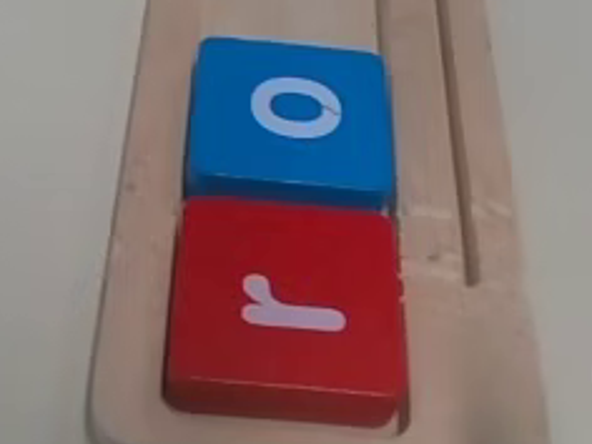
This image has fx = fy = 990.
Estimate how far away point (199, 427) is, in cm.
12.2
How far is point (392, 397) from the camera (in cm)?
12.1
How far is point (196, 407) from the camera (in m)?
0.123
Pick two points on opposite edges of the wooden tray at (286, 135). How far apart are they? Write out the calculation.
Real size: about 5.8 cm
Opposite edges: (132, 120), (506, 158)
Apparent size = sqrt((506 - 132)^2 + (158 - 120)^2) = 376 px
